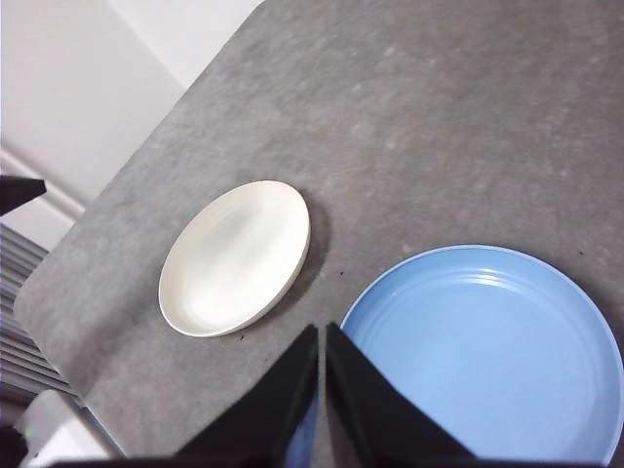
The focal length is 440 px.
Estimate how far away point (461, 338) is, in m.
0.338
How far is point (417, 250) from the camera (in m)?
0.404
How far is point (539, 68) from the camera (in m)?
0.458
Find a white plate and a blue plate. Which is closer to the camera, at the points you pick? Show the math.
White plate: at (237, 257), depth ~ 51.5 cm
Blue plate: at (488, 338), depth ~ 32.9 cm
Compare the depths: 32.9 < 51.5
Closer: blue plate
